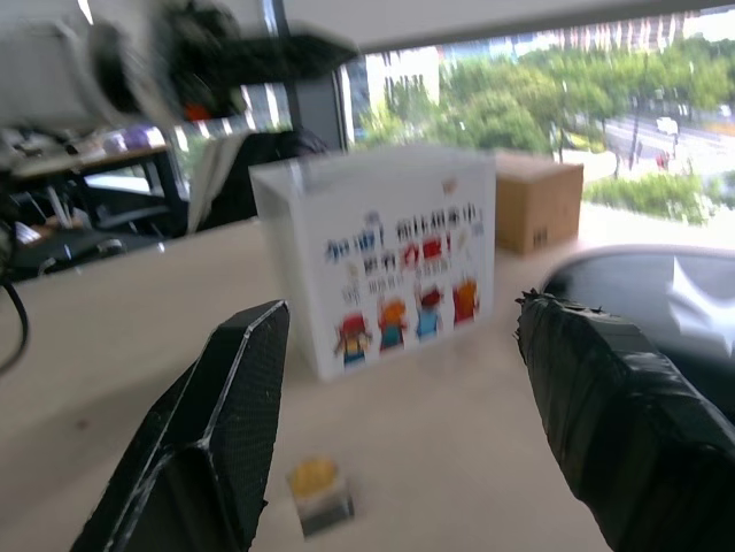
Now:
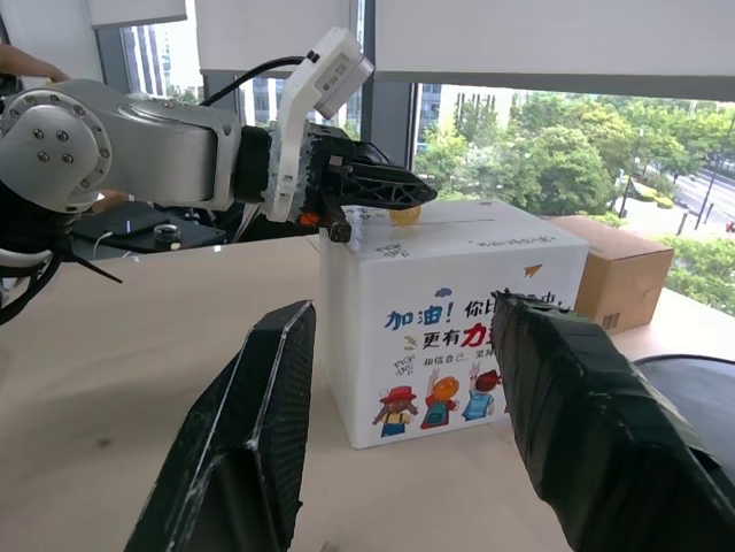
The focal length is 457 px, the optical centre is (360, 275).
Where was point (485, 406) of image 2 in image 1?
[434, 322]
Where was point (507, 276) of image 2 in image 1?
[427, 195]
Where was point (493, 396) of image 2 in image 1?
[439, 311]
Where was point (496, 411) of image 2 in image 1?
[446, 326]
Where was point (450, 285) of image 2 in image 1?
[376, 208]
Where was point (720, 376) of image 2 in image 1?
[640, 263]
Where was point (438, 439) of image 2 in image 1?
[398, 361]
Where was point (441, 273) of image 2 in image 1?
[366, 198]
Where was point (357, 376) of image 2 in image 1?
[309, 310]
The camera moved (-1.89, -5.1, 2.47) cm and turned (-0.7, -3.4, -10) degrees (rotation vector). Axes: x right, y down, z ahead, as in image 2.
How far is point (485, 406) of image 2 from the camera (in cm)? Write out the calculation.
Same point in image 1: (434, 322)
Lens distortion: small
Corrected for the turn = (434, 322) rotated by (0.7, 3.4, 10) degrees = (453, 331)
Disparity in y = 331 − 406 = -75 px
Pixels from centre = 331 − 275 = 56 px
Depth = (focal length × move down − pixels from centre × move ahead) / disparity = (457 × (-5.1) − 56 × 2.47) / (-75) = (-2330.7 − 138.32) / (-75) = -2469.02 / (-75) = 32.9 cm
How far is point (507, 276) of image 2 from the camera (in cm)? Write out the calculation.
Same point in image 1: (427, 195)
Lens distortion: small
Corrected for the turn = (427, 195) rotated by (0.7, 3.4, 10) degrees = (469, 204)
Disparity in y = 204 − 276 = -72 px
Pixels from centre = 204 − 275 = -71 px
Depth = (focal length × move down − pixels from centre × move ahead) / disparity = (457 × (-5.1) − (-71) × 2.47) / (-72) = (-2330.7 − (-175.37)) / (-72) = -2155.33 / (-72) = 29.9 cm
